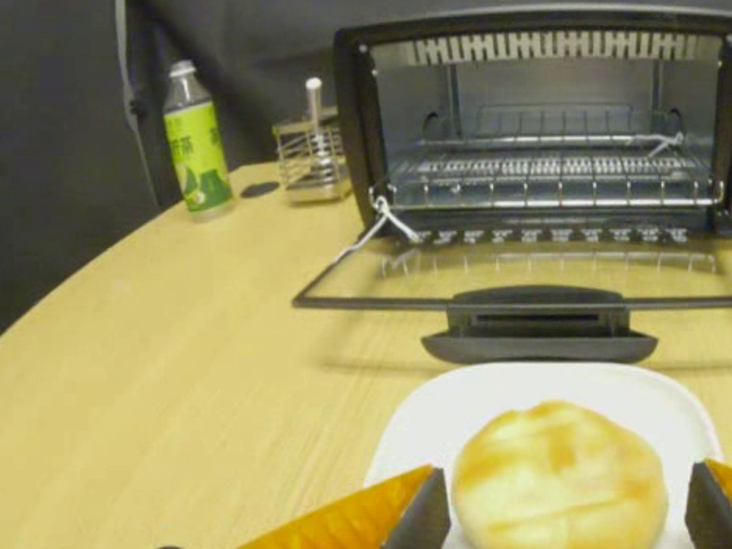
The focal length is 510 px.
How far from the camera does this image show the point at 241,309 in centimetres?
38.5

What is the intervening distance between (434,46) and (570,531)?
0.308 m

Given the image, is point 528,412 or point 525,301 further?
point 525,301

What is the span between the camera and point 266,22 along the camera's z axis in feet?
2.412

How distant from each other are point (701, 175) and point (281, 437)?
0.334 m

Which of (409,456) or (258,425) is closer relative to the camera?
(409,456)

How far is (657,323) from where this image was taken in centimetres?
24.8

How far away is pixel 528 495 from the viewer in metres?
0.137

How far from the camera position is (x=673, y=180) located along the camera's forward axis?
0.334 m

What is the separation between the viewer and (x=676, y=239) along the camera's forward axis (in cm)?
29.9

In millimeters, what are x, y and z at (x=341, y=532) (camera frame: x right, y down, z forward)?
(-12, 70, 111)

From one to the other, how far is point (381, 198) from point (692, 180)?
0.233 metres

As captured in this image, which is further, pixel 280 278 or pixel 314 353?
pixel 280 278

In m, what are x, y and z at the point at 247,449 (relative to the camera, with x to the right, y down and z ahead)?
(-0.065, 0.094, 0.237)

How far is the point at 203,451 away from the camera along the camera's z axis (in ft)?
0.798

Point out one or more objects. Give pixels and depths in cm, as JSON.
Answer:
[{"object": "toaster oven", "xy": [579, 120], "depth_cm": 48.1}, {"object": "bun", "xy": [557, 496], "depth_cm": 13.2}]

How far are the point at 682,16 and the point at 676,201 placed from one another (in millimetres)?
148

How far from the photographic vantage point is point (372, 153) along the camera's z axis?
35.7 cm
